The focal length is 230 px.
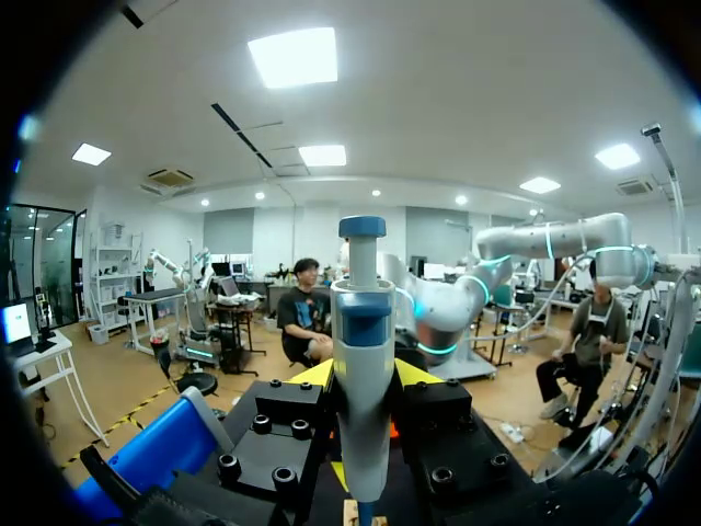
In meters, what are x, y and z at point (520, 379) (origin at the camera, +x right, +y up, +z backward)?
(1.684, -1.118, -1.858)

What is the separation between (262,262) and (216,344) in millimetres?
3463

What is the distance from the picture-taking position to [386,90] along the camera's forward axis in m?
1.522

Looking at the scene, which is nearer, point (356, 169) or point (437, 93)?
point (437, 93)

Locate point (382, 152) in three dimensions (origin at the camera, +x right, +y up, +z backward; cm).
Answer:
(28.5, 165.2, -285.5)

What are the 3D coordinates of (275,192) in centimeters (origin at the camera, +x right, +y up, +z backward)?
(-166.4, 158.0, -407.6)

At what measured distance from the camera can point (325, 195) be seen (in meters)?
4.551

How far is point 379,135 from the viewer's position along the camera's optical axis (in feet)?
7.775

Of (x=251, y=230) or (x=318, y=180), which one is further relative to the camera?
(x=251, y=230)

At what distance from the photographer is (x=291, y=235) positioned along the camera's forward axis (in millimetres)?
5210

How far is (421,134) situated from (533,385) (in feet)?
9.853

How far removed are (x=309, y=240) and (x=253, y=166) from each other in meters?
2.420

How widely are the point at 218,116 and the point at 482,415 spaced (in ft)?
11.791

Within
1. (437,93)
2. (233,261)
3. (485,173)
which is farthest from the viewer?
(233,261)

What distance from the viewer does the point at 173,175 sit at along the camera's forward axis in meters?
2.594

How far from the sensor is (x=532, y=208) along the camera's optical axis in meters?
4.378

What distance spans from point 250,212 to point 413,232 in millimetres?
4035

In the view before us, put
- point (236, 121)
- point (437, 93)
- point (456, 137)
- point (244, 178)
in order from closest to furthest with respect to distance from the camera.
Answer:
1. point (437, 93)
2. point (236, 121)
3. point (456, 137)
4. point (244, 178)

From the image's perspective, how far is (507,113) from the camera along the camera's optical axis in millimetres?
1512

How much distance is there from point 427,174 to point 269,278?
3.522 meters

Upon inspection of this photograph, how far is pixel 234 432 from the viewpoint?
410mm

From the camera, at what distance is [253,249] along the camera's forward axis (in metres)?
5.193

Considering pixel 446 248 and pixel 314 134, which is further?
pixel 446 248
